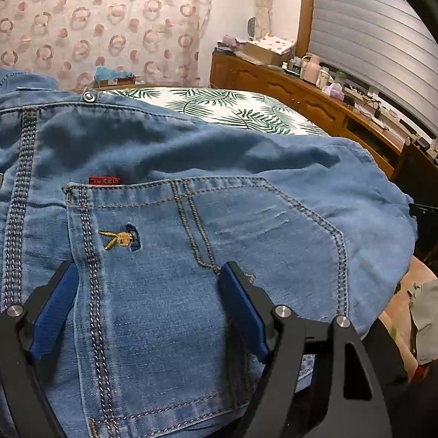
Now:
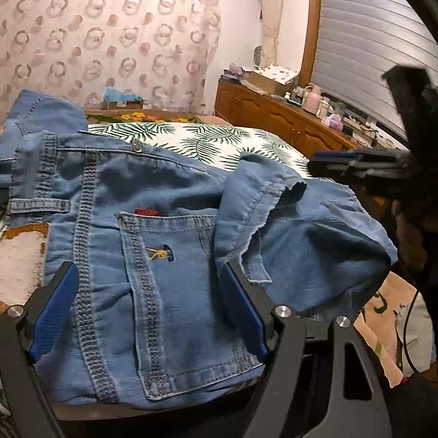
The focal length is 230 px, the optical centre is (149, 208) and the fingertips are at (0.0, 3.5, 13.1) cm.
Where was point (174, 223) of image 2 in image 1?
[143, 192]
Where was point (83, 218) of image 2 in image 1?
[19, 196]
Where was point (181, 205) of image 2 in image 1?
[154, 167]
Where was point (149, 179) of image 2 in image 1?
[108, 136]
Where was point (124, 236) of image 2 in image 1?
[70, 218]
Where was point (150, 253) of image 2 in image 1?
[105, 239]
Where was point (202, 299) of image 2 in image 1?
[178, 306]
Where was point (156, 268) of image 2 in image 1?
[112, 262]
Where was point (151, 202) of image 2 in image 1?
[111, 167]
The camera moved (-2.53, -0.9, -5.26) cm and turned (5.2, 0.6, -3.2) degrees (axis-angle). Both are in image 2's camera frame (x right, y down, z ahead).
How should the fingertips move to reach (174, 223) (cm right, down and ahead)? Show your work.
Match in image 1: (143, 192)
Lens distortion: small
Corrected for the turn = (143, 192) rotated by (-5.2, -0.6, 3.2) degrees = (141, 213)
Disparity in x = 141 − 174 = -33 px
Pixels from centre = 141 − 149 = -8 px
Depth = (focal length × move right − pixels from centre × move ahead) ÷ disparity = (230 × (-2.53) − (-8) × (-5.26)) ÷ (-33) = (-581.9 − 42.08) ÷ (-33) = -623.98 ÷ (-33) = 18.9 cm
Right of the camera = (x − centre x) × depth ÷ focal length = (174 − 149) × 18.9 ÷ 230 = 2.1 cm
Down from the camera = (y − centre y) × depth ÷ focal length = (223 − 208) × 18.9 ÷ 230 = 1.2 cm
From the fingertips = (right, down, depth) − fingertips = (2.1, 1.2, 18.9) − (0.0, 3.5, 13.1) = (2.1, -2.3, 5.8) cm
Between the fingers? no
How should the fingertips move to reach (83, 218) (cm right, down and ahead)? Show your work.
Match in image 1: (19, 196)
Lens distortion: too large to triangulate
Depth ≈ 16.3 cm
Right of the camera ≈ -4.8 cm
Down from the camera ≈ 0.8 cm
From the fingertips = (right, down, depth) − fingertips = (-4.8, 0.8, 16.3) − (0.0, 3.5, 13.1) = (-4.8, -2.7, 3.2) cm
Between the fingers? no
